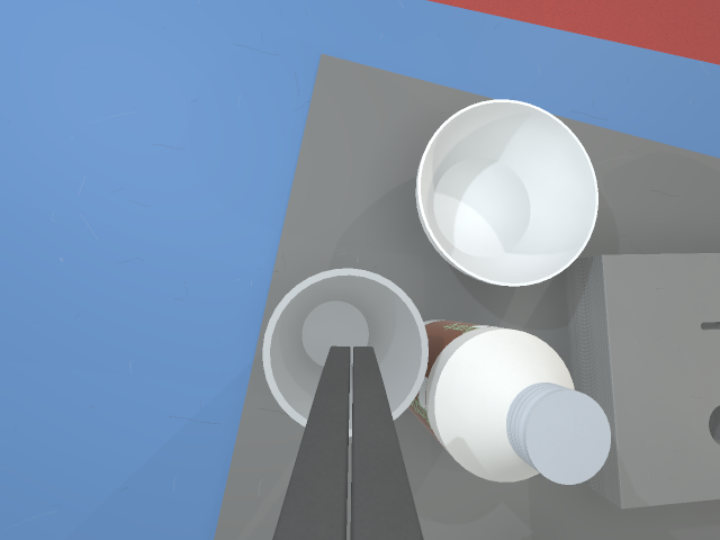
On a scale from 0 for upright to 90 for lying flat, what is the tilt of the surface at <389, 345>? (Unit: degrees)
7
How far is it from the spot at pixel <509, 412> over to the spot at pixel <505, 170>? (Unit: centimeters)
18.9
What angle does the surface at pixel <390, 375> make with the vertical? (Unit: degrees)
7
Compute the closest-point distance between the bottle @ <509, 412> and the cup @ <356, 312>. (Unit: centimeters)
0.5
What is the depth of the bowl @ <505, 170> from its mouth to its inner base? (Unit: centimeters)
3.8
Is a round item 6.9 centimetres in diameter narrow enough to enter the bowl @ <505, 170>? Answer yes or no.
yes
